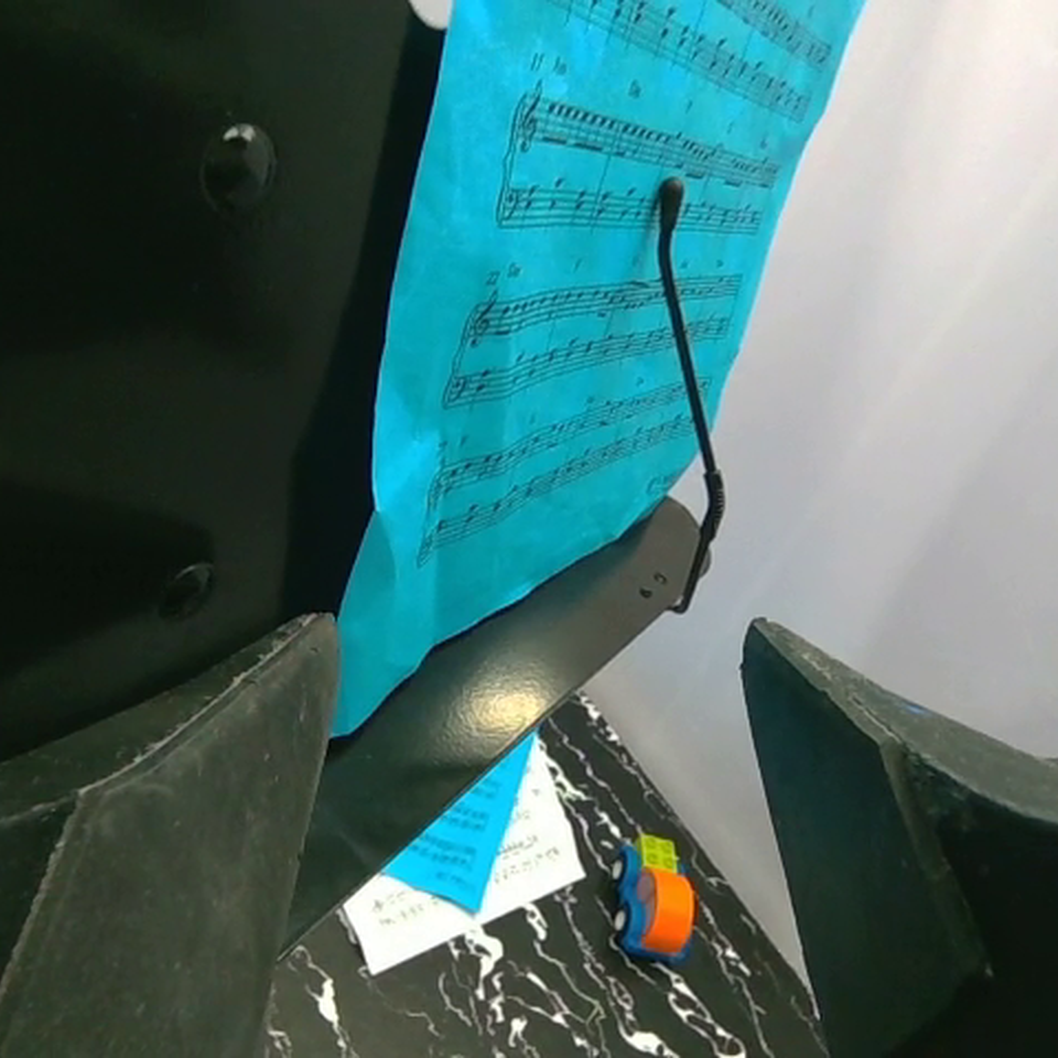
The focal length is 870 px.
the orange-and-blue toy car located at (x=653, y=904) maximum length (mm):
102
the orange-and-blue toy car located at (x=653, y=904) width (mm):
65
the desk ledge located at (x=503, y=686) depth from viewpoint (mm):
223
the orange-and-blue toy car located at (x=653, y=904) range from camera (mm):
692
